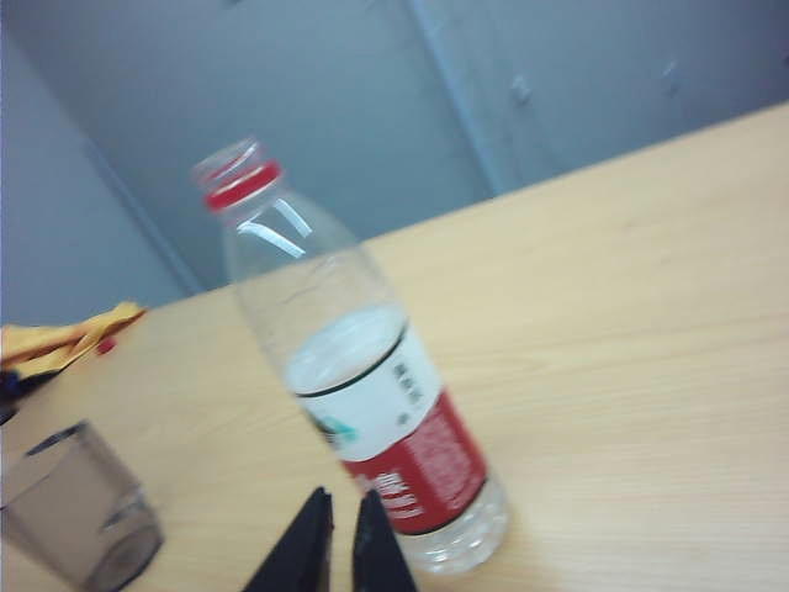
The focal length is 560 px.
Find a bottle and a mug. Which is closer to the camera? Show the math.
Bottle: at (370, 396), depth ≈ 22.9 cm
Mug: at (74, 505), depth ≈ 36.8 cm
Compare the depths: 22.9 < 36.8
Closer to the camera: bottle
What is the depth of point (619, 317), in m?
0.398
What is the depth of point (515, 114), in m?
1.820
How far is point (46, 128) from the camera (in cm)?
233.0
